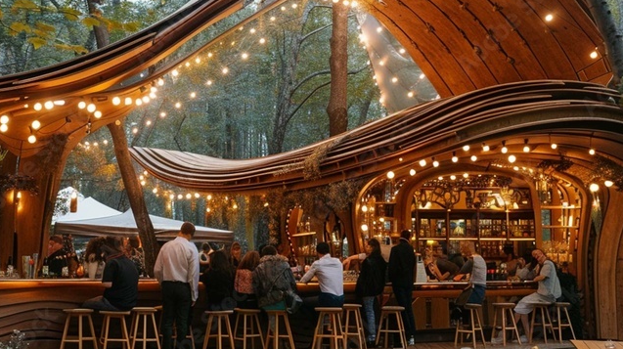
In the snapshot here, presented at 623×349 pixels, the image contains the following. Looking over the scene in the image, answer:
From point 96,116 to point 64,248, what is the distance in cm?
197

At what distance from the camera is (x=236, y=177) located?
14362 millimetres

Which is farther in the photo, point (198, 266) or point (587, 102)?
point (587, 102)

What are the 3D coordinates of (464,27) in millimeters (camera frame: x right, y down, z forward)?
(2855, -2765, 13917)

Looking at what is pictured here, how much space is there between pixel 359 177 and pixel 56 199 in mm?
4843

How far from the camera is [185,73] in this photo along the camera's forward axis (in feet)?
73.7

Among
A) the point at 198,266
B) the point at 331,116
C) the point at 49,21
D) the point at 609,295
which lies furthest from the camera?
the point at 49,21

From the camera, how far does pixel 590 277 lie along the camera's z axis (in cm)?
1219

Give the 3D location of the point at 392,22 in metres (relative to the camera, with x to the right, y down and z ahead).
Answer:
(1.62, -3.05, 14.75)

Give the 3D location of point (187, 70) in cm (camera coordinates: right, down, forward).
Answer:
(-371, -310, 2142)

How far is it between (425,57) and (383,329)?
674 cm

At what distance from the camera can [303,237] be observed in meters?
15.0

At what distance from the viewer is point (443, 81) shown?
49.8 ft

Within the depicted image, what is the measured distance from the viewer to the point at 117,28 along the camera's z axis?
471 centimetres

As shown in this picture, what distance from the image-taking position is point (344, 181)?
479 inches

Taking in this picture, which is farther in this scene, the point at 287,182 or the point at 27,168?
the point at 287,182

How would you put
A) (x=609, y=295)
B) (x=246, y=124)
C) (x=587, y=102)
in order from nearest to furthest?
(x=587, y=102)
(x=609, y=295)
(x=246, y=124)

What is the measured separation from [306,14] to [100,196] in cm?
1877

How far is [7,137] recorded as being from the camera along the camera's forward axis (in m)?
9.82

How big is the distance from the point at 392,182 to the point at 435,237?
1.37 metres

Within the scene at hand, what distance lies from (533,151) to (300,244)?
5.23 m

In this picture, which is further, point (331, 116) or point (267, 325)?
point (331, 116)

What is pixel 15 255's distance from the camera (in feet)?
33.8
